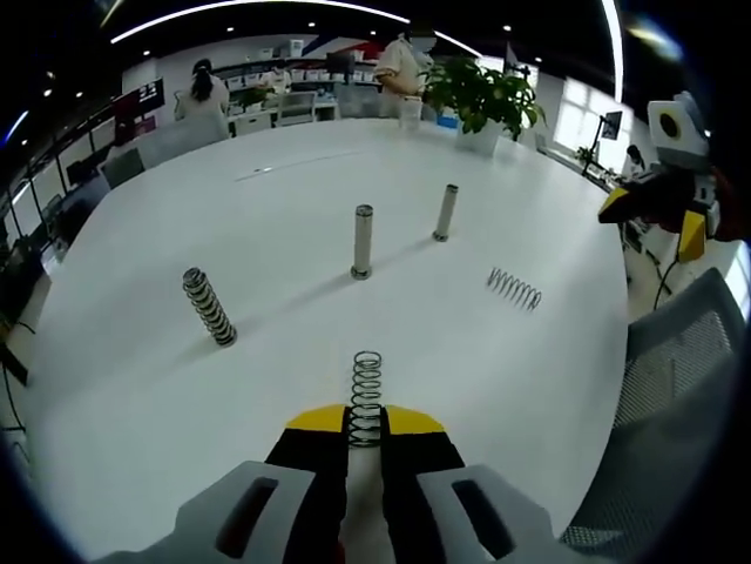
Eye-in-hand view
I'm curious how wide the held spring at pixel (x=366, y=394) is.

Around 0.017 m

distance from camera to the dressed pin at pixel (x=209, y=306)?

Around 0.120 m

